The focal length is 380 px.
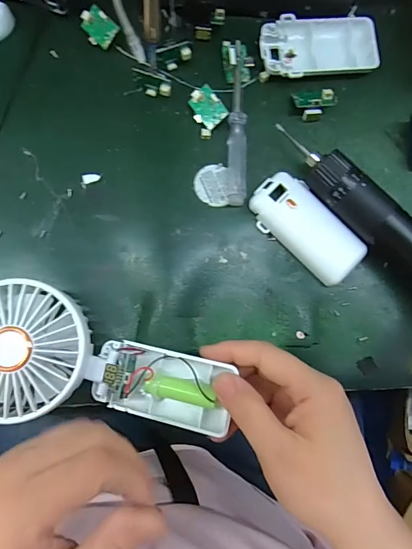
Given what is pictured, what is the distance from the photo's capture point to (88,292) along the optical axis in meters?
0.29

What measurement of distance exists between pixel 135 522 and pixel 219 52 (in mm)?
333

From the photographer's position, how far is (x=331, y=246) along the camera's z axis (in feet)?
0.94

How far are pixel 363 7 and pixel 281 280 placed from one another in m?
0.25

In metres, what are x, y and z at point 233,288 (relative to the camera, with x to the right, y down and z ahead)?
(0.021, 0.011, 0.295)

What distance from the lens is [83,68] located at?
1.026 ft

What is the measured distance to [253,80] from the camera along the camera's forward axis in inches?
12.45

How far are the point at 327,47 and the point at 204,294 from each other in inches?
8.86

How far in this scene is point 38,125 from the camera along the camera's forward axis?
0.30 meters

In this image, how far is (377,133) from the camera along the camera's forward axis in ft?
1.05

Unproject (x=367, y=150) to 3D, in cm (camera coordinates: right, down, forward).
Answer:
(13.4, -10.3, 31.5)

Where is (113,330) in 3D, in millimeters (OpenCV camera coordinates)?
(-69, 42, 285)

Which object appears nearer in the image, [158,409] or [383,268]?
[158,409]

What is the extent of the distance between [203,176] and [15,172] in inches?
5.73

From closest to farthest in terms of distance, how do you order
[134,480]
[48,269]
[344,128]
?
[134,480] → [48,269] → [344,128]

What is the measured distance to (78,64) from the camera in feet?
1.02

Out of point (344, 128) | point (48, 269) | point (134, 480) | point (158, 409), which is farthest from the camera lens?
point (344, 128)

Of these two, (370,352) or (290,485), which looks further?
(370,352)

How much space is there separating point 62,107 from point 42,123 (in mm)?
21

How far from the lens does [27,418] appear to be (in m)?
0.23

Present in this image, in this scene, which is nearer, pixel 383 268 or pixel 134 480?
pixel 134 480

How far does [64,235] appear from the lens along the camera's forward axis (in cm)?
29.0

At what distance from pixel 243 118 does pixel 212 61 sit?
0.200ft
